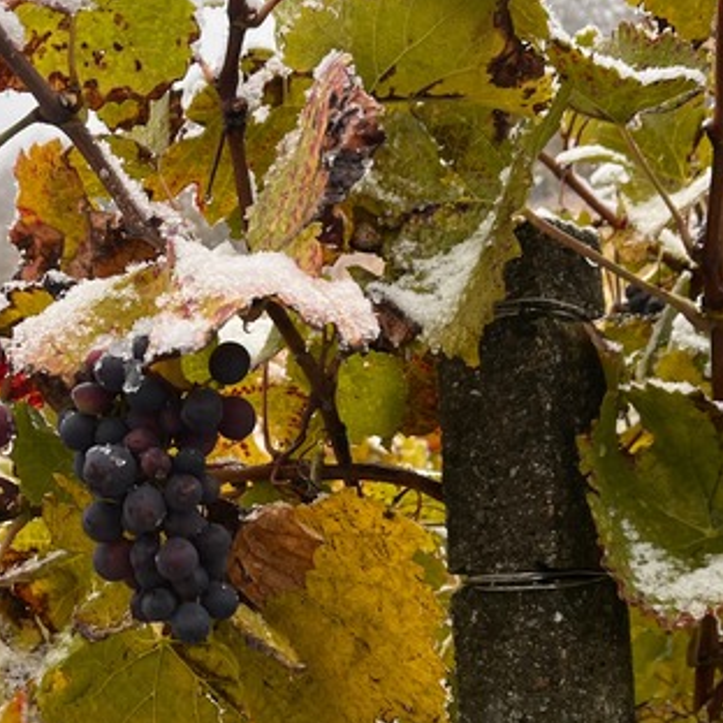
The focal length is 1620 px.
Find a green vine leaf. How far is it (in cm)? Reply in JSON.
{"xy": [710, 499], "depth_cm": 77.1}
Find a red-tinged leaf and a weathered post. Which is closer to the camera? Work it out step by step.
Red-tinged leaf: at (316, 163), depth ≈ 63.8 cm
Weathered post: at (534, 548), depth ≈ 75.2 cm
Compare the depths: 63.8 < 75.2
Answer: red-tinged leaf
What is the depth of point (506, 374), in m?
0.775
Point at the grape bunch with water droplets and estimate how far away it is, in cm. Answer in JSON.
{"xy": [158, 483], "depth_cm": 67.1}
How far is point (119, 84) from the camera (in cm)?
82.6
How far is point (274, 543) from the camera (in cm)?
71.4
